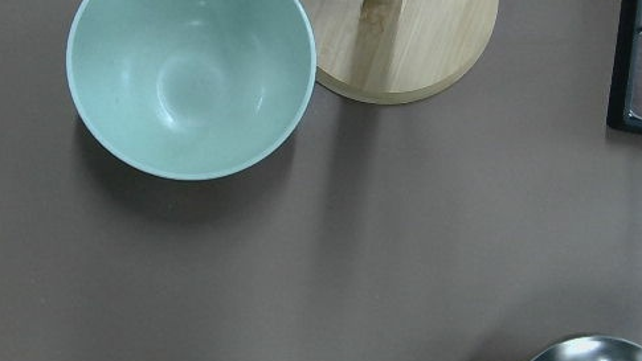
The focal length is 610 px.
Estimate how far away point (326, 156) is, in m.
0.392
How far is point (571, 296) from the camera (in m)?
0.392
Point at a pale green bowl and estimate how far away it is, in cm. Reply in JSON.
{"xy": [192, 60], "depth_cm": 38.5}
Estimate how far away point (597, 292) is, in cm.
39.4
